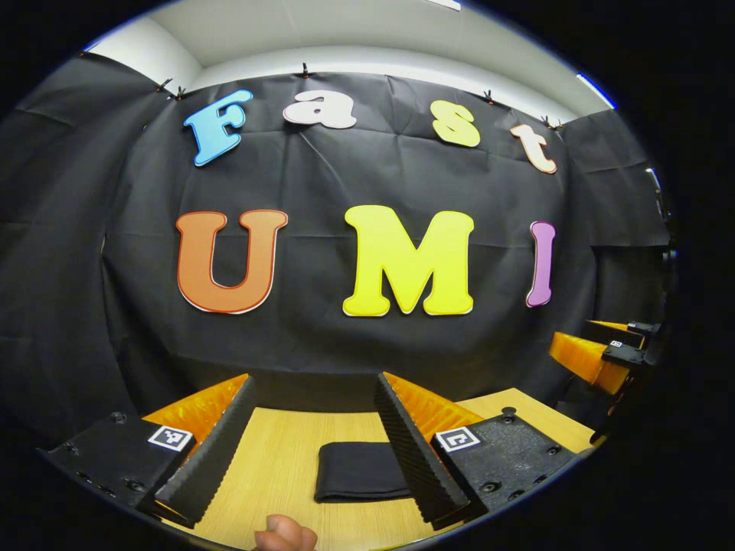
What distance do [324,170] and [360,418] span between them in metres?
0.838

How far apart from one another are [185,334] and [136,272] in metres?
0.263

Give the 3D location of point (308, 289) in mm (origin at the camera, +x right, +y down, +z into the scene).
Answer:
(-141, 39, 578)

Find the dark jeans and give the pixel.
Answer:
[360, 471]

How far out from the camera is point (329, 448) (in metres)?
0.464

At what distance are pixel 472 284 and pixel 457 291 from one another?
55mm

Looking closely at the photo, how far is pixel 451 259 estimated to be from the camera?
0.628 metres

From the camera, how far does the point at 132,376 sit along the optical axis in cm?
43.4

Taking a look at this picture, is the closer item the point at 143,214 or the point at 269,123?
the point at 143,214

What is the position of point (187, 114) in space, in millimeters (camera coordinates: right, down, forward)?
(-664, -759, 570)

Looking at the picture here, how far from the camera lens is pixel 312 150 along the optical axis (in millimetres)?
606

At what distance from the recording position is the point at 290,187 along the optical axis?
0.598 meters

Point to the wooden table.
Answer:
(278, 467)

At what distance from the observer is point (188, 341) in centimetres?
52.4

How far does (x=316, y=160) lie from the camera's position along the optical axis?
60.3 cm

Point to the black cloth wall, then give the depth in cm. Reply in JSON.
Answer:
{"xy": [324, 337], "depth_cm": 58.4}

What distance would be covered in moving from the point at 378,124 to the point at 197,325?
0.862m

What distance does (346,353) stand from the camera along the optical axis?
598 mm
